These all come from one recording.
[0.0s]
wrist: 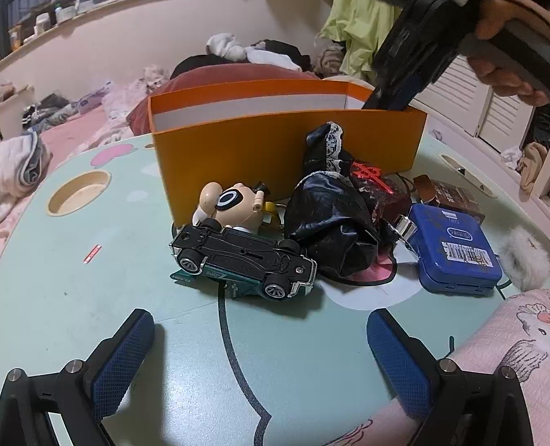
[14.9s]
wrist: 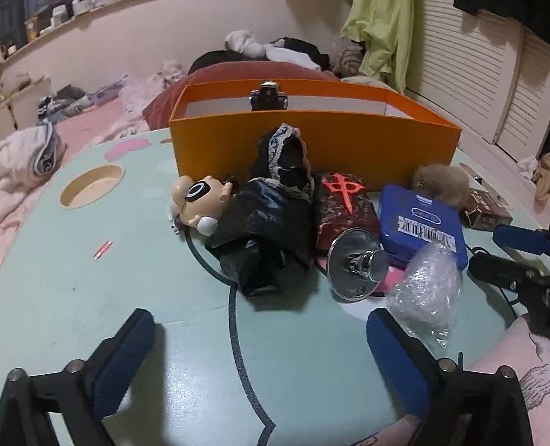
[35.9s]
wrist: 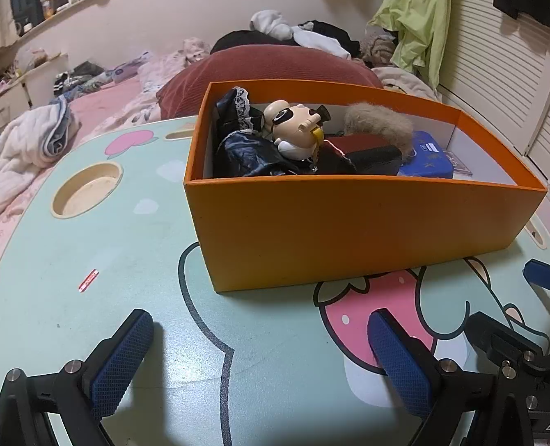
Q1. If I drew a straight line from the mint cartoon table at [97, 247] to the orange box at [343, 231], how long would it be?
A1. They're about 5.9 inches apart.

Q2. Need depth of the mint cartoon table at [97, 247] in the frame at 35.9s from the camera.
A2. Depth: 5.3 inches.

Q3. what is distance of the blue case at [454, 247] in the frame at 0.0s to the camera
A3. Looks like 4.9 inches.

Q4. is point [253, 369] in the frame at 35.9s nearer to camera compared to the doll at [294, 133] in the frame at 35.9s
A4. yes

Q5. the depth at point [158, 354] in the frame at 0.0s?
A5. Around 3.7 inches.

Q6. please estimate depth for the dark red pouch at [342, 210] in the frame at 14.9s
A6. Maybe 5.3 inches.

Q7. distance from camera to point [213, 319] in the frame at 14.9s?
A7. It's about 4.4 inches away.

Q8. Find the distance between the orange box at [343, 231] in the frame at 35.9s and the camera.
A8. The orange box at [343, 231] in the frame at 35.9s sits about 3.9 inches away.

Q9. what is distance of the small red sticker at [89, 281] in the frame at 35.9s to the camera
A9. That's 4.6 inches.

